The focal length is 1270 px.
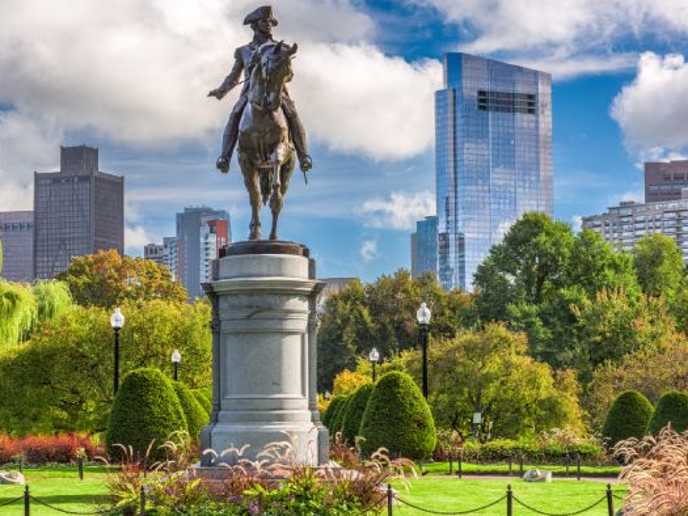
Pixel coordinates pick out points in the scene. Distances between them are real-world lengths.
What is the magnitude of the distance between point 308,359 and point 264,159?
11.0ft

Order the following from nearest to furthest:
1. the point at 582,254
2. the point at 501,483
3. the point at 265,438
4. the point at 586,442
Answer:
1. the point at 265,438
2. the point at 501,483
3. the point at 586,442
4. the point at 582,254

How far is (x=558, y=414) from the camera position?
41.7 m

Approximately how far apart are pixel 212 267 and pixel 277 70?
322cm

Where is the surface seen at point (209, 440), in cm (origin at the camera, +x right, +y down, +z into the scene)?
(-198, 268, 1860)

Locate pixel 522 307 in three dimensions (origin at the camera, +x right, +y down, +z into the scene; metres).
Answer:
(8.31, 2.30, 60.20)

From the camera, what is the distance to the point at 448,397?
42.3 m

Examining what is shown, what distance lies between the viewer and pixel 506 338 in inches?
1701

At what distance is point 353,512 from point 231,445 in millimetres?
3394

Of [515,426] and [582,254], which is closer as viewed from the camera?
[515,426]

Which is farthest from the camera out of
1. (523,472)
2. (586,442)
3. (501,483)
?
(586,442)

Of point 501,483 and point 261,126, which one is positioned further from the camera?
point 501,483

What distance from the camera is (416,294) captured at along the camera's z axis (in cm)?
7317

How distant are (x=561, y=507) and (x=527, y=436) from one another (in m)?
20.8

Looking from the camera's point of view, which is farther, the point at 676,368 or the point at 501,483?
the point at 676,368

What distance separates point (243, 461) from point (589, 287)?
159 feet

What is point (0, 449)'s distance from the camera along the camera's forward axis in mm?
29844

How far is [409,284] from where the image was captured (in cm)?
7384

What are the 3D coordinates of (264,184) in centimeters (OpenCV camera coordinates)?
(-130, -120, 2063)

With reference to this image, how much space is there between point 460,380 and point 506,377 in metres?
1.53

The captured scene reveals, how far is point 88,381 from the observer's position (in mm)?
39592

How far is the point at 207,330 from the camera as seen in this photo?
4239 cm

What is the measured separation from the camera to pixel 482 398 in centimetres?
4214
